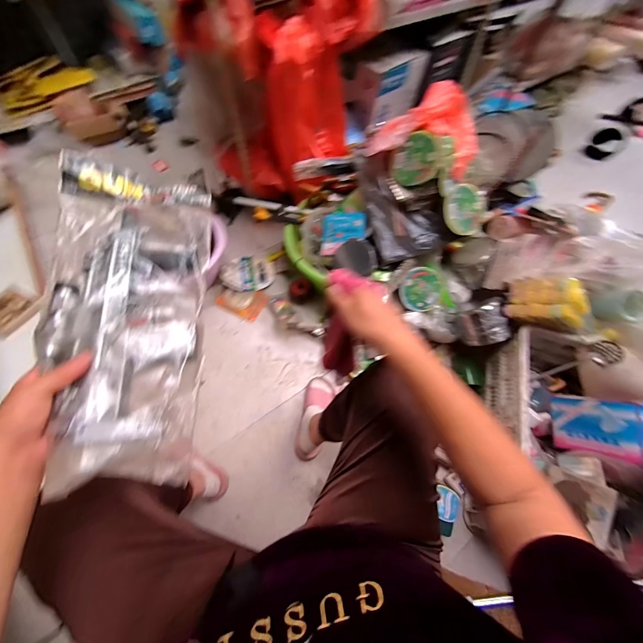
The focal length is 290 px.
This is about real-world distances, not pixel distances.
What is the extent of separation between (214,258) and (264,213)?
0.793ft

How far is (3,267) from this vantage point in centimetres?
118.4

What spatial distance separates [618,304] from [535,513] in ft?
2.675

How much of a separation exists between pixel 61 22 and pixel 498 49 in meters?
2.275

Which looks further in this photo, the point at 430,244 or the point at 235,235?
the point at 235,235

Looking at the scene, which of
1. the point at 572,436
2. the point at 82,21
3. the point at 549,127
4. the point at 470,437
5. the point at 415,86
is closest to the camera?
the point at 470,437

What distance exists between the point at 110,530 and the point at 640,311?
125.4 cm

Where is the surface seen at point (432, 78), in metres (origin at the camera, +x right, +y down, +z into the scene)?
(0.491, -1.074, 1.295)

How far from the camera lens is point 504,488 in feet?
0.968

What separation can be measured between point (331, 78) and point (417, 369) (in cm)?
100.9

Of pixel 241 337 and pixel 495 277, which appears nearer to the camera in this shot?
pixel 495 277

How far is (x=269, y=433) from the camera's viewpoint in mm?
894

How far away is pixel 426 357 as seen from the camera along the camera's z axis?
36.4cm

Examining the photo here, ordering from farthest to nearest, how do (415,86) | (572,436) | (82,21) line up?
(82,21)
(415,86)
(572,436)

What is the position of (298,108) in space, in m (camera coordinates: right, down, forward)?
(-0.073, -0.667, 0.917)

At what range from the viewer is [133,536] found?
1.425 feet

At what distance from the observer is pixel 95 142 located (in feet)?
5.228

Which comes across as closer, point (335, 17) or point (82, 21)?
point (335, 17)

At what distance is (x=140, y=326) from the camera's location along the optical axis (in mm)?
368

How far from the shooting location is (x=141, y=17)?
1.495m

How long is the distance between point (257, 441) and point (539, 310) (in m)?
0.863

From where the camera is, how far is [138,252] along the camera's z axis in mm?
403

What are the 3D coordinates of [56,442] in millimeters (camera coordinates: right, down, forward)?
(-269, 123, 297)
